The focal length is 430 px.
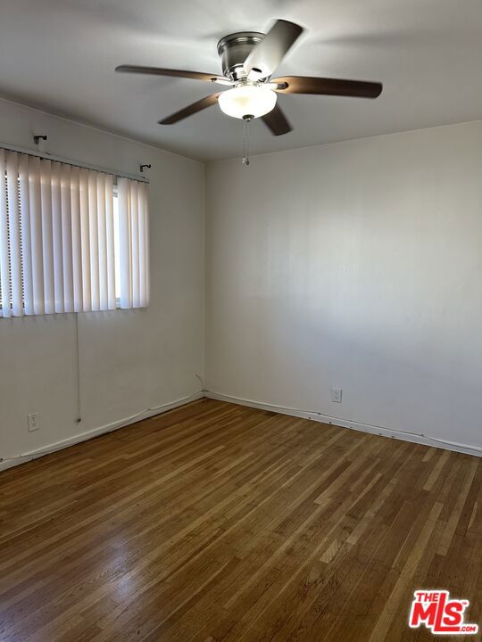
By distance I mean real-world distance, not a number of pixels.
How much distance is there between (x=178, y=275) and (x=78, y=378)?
1464 mm

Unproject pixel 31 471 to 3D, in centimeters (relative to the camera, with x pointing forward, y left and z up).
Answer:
(298, 146, -105)

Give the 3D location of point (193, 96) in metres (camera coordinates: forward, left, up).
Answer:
(2.75, 0.31, 1.44)

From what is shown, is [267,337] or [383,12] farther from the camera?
[267,337]

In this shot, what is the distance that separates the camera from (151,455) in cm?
328

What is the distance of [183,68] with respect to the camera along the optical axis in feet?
7.84

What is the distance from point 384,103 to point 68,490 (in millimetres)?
3268

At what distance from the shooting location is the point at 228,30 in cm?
200

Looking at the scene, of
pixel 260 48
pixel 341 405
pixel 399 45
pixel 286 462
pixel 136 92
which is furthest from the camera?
pixel 341 405

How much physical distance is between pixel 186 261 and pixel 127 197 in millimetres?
1004

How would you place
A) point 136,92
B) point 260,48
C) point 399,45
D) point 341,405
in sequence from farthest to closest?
1. point 341,405
2. point 136,92
3. point 399,45
4. point 260,48

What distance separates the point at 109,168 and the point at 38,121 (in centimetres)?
62

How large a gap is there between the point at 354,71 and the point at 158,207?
7.28 feet

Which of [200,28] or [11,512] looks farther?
[11,512]

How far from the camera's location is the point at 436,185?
338 centimetres

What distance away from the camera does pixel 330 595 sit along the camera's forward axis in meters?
1.85

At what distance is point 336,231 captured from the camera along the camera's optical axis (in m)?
3.87

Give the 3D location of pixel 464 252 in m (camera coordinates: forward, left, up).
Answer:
(3.31, -1.73, 0.53)

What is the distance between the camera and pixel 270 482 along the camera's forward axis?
2.85 m

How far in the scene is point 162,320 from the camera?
4.24 meters

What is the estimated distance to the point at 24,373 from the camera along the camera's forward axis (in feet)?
10.1

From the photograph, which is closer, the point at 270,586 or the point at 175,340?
the point at 270,586

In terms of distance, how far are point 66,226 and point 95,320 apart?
2.61ft
